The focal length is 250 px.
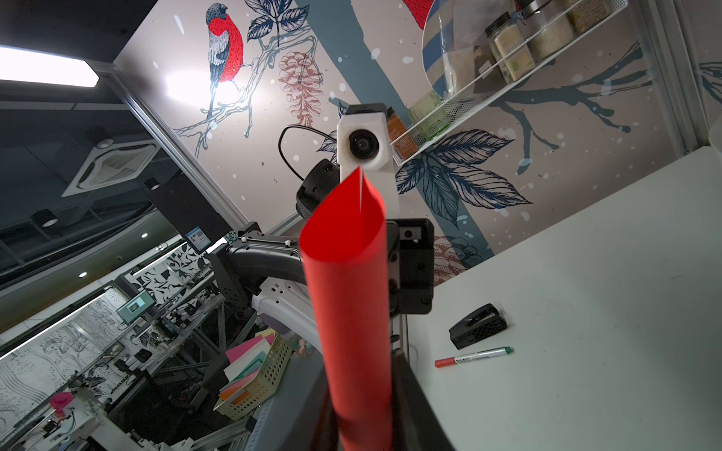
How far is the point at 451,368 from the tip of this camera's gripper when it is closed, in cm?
47.2

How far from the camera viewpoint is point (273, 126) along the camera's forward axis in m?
0.679

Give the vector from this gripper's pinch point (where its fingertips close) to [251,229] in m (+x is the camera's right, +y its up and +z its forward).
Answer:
(-0.189, 0.040, 0.336)

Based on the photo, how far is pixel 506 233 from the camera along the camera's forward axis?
2.300 ft

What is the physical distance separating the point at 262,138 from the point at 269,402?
723mm

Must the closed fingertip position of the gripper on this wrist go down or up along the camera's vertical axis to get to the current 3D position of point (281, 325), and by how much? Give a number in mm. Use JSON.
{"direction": "down", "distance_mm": 122}

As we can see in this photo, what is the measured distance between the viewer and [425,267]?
18.5 centimetres

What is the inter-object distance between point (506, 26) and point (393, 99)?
0.835 ft

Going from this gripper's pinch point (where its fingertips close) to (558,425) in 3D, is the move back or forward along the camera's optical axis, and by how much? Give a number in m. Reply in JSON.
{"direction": "forward", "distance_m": 0.232}

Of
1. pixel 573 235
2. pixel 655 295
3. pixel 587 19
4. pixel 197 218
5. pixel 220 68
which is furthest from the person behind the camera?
pixel 197 218

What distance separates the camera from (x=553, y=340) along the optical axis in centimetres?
41.0

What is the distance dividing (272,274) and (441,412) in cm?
35.8

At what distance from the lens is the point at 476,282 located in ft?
2.031

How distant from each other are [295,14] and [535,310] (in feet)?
2.551

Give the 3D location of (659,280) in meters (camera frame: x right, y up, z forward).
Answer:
(0.448, -0.082, 0.381)

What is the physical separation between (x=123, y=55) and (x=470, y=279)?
1.027m

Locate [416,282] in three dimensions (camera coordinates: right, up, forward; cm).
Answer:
(3.9, -4.0, 18.4)

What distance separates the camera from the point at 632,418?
293 mm

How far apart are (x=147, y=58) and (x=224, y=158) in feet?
0.910

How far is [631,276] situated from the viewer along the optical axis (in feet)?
1.345

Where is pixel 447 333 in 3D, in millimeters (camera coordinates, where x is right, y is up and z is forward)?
(186, -225, 554)

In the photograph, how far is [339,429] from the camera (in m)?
0.073

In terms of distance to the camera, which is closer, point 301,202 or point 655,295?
point 301,202

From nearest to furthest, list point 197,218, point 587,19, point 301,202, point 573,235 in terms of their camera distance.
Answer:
point 301,202 < point 587,19 < point 573,235 < point 197,218

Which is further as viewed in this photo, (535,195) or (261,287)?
(535,195)

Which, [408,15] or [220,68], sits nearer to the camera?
[408,15]

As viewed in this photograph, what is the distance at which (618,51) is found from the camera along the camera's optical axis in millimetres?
534
